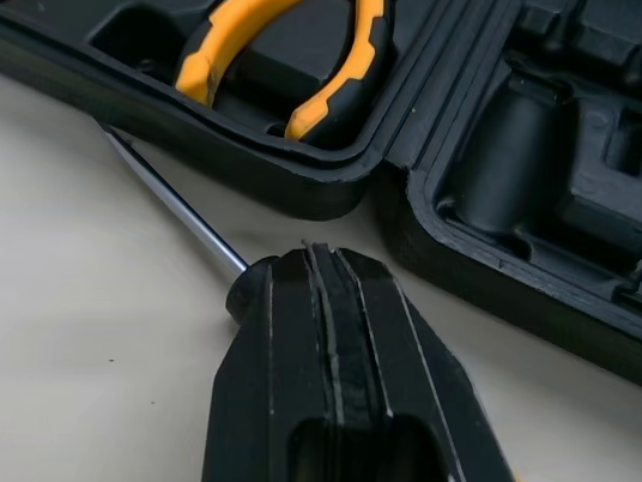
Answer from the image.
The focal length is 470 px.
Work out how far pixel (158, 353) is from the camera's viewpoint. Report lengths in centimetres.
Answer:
9.9 centimetres.
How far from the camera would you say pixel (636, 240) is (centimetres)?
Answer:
10.9 centimetres.
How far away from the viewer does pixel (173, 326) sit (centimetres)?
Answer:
10.1 centimetres.
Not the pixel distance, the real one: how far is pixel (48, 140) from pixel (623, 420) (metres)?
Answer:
0.152 metres.
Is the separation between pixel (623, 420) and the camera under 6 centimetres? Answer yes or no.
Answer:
No.
